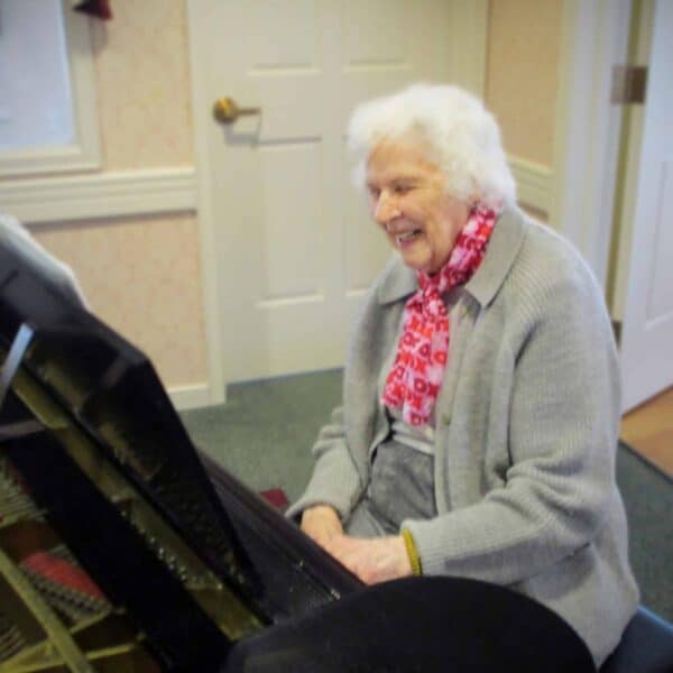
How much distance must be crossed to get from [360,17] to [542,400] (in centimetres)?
219

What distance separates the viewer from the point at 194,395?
3.18 m

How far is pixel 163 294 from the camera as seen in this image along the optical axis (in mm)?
3020

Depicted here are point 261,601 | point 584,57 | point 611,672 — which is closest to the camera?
point 261,601

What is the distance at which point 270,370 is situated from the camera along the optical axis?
11.3 ft

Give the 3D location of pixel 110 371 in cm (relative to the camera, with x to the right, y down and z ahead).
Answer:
(-21, 3, 85)

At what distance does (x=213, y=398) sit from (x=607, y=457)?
2.08 metres

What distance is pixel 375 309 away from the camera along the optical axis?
5.15 ft

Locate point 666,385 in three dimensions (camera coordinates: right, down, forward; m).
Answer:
(1.16, 0.17, 3.25)

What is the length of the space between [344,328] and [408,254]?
2.07 meters

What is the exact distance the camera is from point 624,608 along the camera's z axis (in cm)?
135

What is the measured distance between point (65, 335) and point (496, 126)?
0.76 metres

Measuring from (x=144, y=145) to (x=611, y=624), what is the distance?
80.8 inches

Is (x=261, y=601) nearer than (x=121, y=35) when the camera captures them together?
Yes

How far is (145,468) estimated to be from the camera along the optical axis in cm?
94

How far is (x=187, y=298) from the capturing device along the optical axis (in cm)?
305

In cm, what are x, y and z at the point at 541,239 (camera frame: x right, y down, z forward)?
(30, -14, 134)

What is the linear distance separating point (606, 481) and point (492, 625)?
2.09ft

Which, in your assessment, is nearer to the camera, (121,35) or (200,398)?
(121,35)

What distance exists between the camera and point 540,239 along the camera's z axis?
4.39 feet

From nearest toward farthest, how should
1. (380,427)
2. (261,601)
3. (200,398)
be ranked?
(261,601), (380,427), (200,398)

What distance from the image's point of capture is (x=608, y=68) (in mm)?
2711
